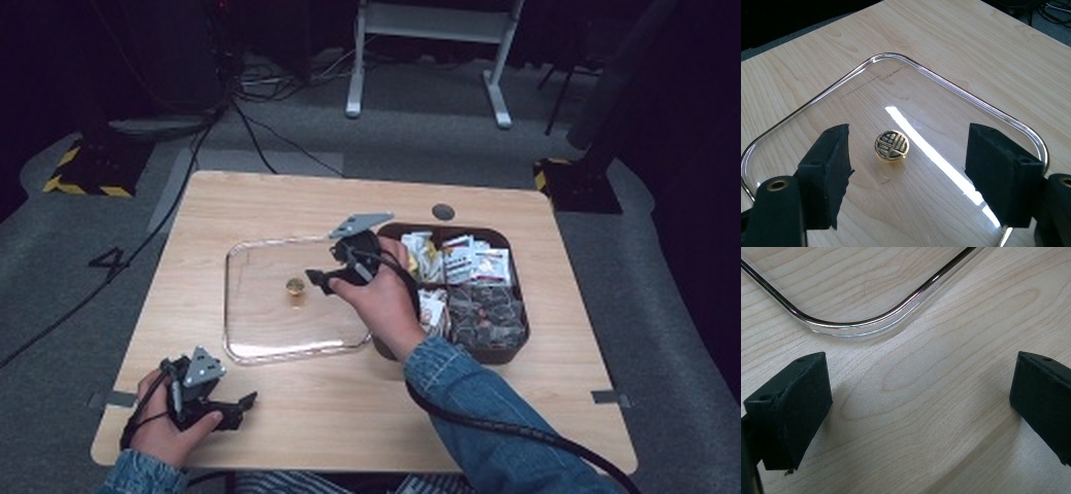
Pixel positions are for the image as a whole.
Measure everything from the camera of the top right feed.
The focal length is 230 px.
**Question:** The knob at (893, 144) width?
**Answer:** I'd say 3.2 cm.

